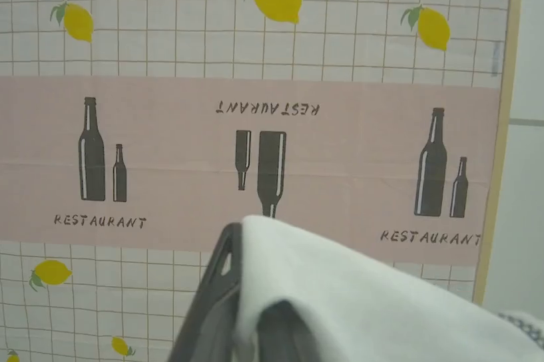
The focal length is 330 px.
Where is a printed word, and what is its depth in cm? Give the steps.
Location: (228, 107)
Edges: (218, 107), (319, 109)
Size in pixels = sqrt((319 - 218)^2 + (109 - 107)^2) = 101 px
Real size ≈ 17.1 cm
Depth = focal length * real size / size in pixels = 330 * 17.1 / 101 = 55.9 cm
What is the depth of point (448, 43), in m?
0.518
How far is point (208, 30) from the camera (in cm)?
54.0
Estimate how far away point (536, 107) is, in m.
0.680
